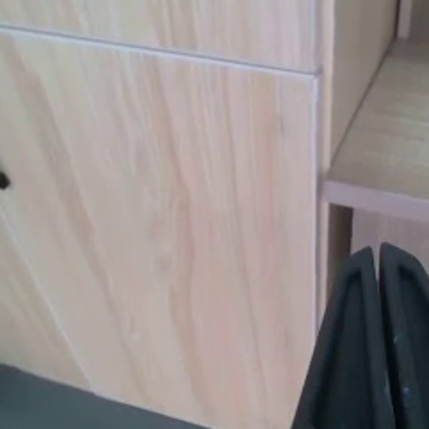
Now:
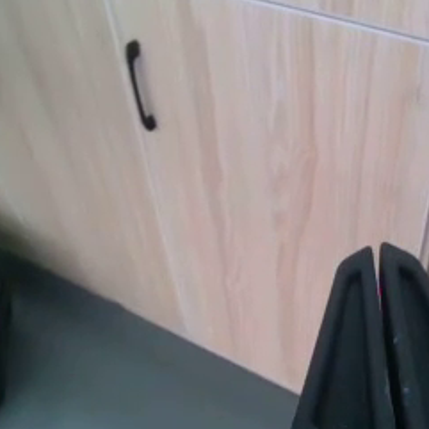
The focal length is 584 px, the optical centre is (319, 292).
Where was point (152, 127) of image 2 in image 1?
[4, 184]
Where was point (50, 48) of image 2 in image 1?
out of view
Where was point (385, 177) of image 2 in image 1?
[264, 211]
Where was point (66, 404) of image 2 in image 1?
out of view
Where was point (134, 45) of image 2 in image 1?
out of view
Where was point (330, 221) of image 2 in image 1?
[216, 261]
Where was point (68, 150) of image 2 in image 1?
out of view
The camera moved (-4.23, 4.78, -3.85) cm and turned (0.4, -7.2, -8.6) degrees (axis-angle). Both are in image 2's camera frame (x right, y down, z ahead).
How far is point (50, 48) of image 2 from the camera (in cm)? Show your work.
In image 1: out of view, so can't triangulate
Depth ≈ 76.6 cm
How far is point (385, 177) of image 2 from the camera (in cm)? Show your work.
In image 1: (264, 211)
Lens distortion: small
Without the rotation = (264, 211) rotated by (-0.4, 7.2, 8.6) degrees = (350, 214)
Parallax in y = 214 − 177 = 37 px
Pixels from centre = 214 − 292 = -78 px
Depth = (focal length × move down − pixels from centre × move ahead) / parallax = (584 × 4.78 − (-78) × (-3.85)) / 37 = (2791.52 − 300.3) / 37 = 2491.22 / 37 = 67.3 cm
